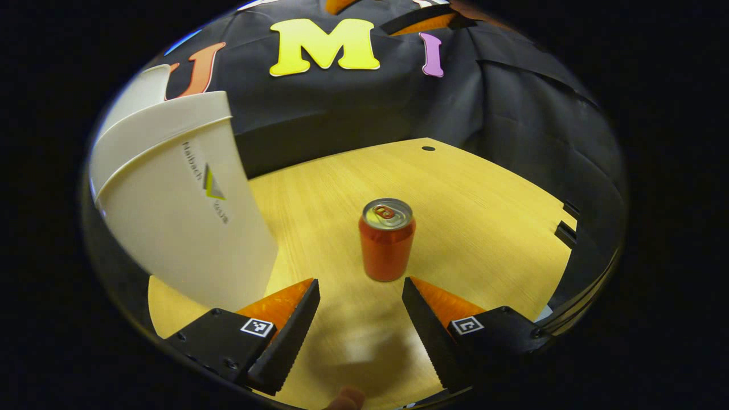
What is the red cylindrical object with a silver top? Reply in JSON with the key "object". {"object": "drink can"}
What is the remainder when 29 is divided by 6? The remainder is 5.
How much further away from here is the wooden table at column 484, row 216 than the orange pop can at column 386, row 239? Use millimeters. 143 mm
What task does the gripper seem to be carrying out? It seems to be reaching out to grasp a can.
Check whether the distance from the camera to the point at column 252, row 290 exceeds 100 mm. yes
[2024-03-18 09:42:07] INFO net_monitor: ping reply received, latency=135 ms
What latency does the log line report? The log line reports a latency of 135 ms.
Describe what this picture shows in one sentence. A fisheye view from a gripper with black and orange fingers shows a red can standing on a light wooden table, with a white container to the left and colourful letters on a dark cloth behind.
